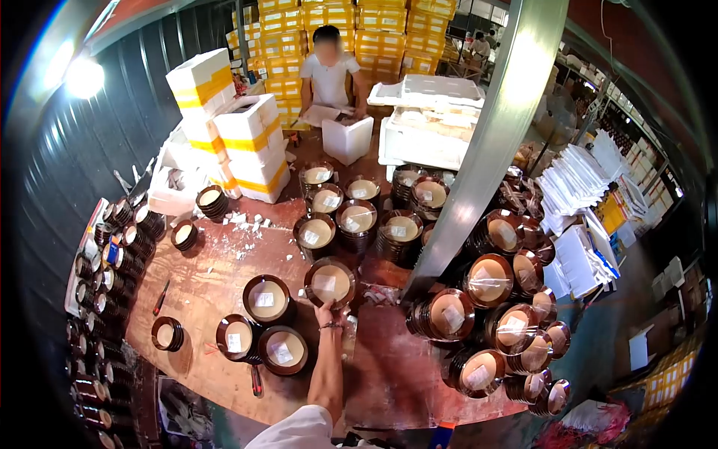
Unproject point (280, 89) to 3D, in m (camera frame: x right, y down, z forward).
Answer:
(-0.908, -1.380, 1.879)

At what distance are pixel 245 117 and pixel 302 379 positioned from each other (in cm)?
108.4

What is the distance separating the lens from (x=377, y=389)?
694mm

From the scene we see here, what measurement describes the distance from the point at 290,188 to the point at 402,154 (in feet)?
2.140

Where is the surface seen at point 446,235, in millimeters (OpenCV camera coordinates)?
(187, 21, 546)

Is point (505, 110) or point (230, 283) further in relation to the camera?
point (230, 283)

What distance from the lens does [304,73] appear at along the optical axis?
132.9 cm

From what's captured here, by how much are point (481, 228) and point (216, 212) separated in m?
1.269

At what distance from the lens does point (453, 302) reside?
670 millimetres

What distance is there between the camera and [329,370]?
0.510m

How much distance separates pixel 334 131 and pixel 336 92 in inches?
22.61

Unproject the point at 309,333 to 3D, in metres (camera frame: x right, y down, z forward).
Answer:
(-0.236, 0.410, 0.798)

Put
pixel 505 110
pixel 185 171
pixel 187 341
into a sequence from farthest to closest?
pixel 185 171
pixel 187 341
pixel 505 110

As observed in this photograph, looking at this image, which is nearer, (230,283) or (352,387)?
(352,387)

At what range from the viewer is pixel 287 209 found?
117.3 cm

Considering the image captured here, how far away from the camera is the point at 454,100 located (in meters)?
0.881

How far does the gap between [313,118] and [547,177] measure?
81.41 inches

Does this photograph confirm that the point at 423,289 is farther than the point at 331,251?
No

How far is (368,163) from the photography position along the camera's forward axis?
142.0cm

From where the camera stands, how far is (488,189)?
1.304ft

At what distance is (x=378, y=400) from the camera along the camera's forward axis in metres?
0.670

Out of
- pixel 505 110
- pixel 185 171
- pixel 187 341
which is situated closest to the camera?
pixel 505 110

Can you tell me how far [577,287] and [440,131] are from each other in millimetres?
1814
